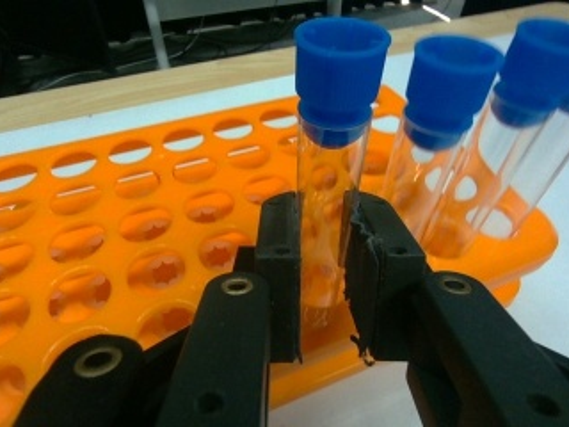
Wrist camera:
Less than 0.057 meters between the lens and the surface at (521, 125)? no
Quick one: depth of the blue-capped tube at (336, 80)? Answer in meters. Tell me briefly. Looks like 0.06 meters.
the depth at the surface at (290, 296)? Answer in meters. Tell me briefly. 0.08 meters, roughly.
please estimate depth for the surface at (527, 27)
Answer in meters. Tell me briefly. Approximately 0.08 meters.
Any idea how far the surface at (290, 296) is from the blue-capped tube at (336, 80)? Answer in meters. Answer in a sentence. My estimate is 0.04 meters.
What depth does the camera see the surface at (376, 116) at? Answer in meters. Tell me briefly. 0.19 meters from the camera.
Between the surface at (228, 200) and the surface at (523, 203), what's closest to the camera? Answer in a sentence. It looks like the surface at (523, 203) is nearer.
